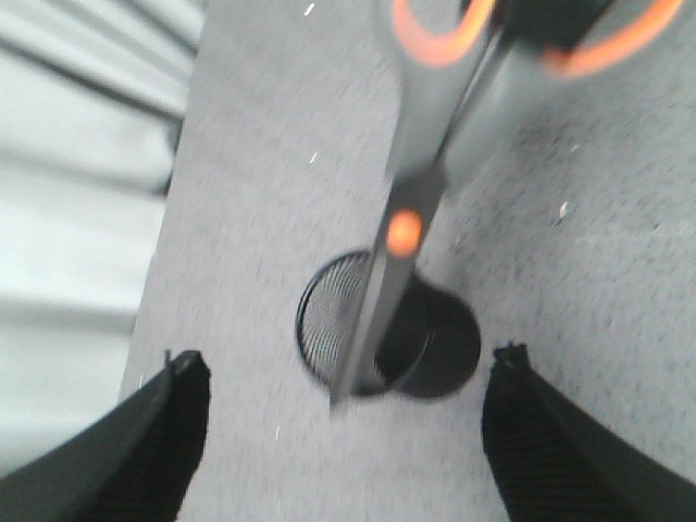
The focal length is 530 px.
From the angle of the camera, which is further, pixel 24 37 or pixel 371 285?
pixel 24 37

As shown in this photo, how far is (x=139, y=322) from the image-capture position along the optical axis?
53.8 cm

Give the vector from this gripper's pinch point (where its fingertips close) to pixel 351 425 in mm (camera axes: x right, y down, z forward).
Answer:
(3, 102, 274)

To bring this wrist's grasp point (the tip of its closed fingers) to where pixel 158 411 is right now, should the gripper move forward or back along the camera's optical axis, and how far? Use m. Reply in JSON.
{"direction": "back", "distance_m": 0.031}

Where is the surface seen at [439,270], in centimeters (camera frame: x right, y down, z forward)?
(6.7, 2.3, 39.1)

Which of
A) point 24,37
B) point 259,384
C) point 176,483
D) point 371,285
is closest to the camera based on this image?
point 176,483

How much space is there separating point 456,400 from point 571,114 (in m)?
0.213

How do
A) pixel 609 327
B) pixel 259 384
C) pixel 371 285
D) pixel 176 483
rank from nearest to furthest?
pixel 176 483 < pixel 371 285 < pixel 609 327 < pixel 259 384

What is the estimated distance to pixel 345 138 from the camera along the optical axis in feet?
1.564

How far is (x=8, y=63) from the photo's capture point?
18.75 inches

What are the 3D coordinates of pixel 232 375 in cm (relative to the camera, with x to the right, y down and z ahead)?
(-10.0, 11.7, 46.0)

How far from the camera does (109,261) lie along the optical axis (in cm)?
51.8

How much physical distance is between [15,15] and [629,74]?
0.500 m

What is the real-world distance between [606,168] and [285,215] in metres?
0.263

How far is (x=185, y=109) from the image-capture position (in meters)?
0.626

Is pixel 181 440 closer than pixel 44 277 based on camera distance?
Yes

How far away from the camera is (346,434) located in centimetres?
39.0

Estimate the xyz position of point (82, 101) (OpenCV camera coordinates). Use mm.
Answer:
(-265, -137, 537)

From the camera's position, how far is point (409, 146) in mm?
151

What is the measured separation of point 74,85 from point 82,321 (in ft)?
0.754

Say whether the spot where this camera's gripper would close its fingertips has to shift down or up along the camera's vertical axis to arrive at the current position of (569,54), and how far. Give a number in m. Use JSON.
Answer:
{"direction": "up", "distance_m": 0.080}

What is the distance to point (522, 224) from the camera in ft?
1.218

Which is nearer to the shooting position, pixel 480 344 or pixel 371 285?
pixel 371 285

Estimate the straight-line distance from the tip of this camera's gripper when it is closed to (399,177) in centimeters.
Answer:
6.6

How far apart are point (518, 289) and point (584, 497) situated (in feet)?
0.975

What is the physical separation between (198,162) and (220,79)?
0.324ft

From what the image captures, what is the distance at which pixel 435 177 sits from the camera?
15.5cm
